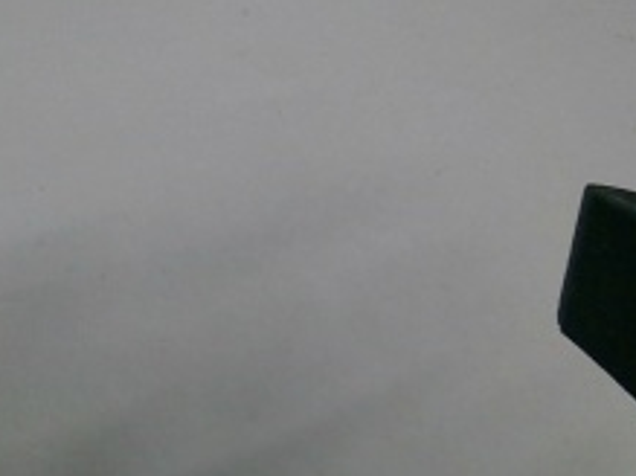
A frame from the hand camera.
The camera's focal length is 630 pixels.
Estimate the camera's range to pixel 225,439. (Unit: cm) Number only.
12.7

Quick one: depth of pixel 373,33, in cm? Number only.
21.0

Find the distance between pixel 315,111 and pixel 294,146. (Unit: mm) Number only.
16

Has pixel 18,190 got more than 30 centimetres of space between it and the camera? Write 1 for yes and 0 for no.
0

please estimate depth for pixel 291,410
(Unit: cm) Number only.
13.5

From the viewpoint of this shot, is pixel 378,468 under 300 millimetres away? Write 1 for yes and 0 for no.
1

